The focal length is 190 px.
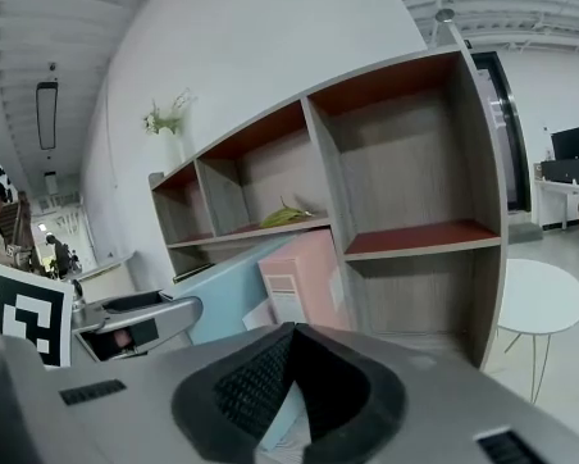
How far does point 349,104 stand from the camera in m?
0.327

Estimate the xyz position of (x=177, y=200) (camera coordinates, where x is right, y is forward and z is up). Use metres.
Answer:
(-0.432, 0.686, 0.120)

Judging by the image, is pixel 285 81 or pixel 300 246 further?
pixel 285 81

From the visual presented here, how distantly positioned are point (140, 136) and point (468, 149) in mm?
1362

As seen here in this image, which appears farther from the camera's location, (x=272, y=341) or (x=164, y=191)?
(x=164, y=191)

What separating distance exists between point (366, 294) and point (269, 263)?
0.322 metres

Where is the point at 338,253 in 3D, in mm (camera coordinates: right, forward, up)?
(83, 317, -36)

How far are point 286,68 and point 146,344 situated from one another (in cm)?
58.8

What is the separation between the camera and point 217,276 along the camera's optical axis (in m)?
0.215

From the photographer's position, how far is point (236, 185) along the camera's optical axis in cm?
54.7

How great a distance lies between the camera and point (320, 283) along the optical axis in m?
0.264

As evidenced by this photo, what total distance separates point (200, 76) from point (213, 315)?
0.775m

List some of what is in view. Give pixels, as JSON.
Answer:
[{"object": "round white table", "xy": [537, 294]}]

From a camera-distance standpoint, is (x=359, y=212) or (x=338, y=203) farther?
(x=359, y=212)

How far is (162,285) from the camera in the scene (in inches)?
45.92

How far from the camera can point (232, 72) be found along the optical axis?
48.5 cm

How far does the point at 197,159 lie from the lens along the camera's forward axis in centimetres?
44.3

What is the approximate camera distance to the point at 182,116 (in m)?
0.643
